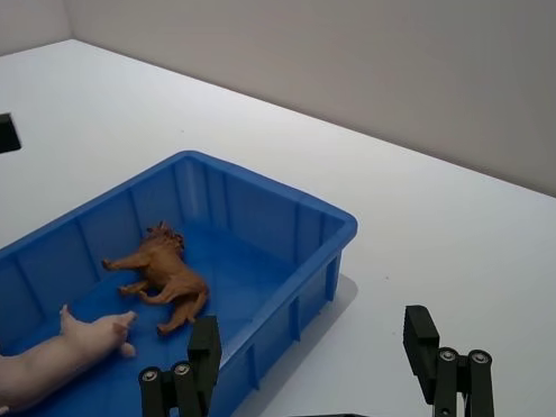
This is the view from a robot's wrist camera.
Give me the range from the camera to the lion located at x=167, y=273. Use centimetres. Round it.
34 cm
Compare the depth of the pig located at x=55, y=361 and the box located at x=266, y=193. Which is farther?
the box
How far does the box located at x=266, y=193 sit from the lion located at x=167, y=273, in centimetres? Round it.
10 cm
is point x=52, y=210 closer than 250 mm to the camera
no
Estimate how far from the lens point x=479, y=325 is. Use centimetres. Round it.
33 cm
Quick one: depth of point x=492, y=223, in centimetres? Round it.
43 cm
